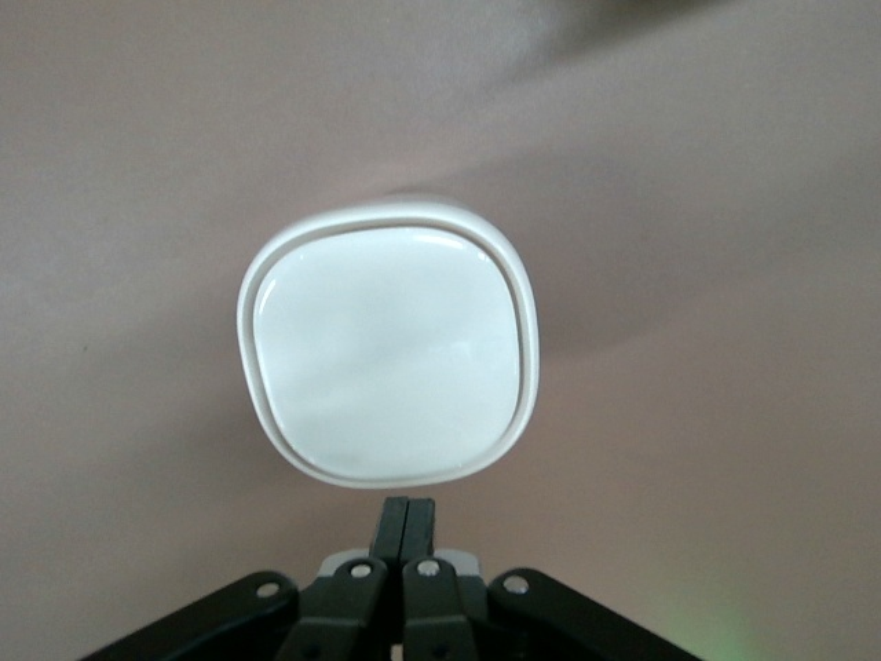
What does the glossy white lid measure across (meters)? -> It measures about 0.131 meters.
depth of the glossy white lid
I need it in meters. -> Somewhere near 0.230 meters.
